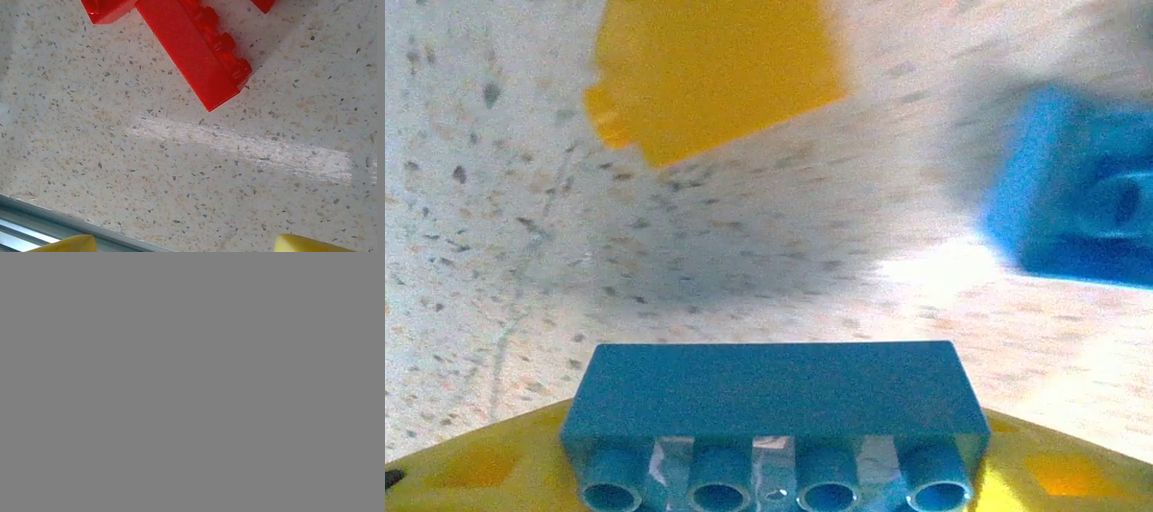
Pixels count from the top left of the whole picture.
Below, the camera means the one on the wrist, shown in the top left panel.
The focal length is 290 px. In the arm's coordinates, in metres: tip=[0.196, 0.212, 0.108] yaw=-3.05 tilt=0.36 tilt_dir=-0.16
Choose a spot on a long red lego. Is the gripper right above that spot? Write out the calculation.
Long red lego: at (194, 40)
Going straight down, the gripper lands at: (239, 140)
Offset right in the picture ≈ -0.019 m
Offset up in the picture ≈ 0.061 m
Picture right, in the arm's axes = (cos(yaw), sin(yaw)) = (cos(-3.05), sin(-3.05)) = (-0.996, -0.091)
Picture up, in the arm's axes = (-sin(yaw), cos(yaw)) = (0.091, -0.996)
Move = offset right · picture right + offset up · picture up = -0.019 · (-0.996, -0.091) + 0.061 · (0.091, -0.996) = (0.024, -0.059) m
New position = tip + move = (0.196, 0.212) + (0.024, -0.059) = (0.220, 0.153) m
Length of the move = √(0.024² + (-0.059)²) = 0.064 m
Lined up (within 0.02 m)? 0.064 ≥ 0.02, so no
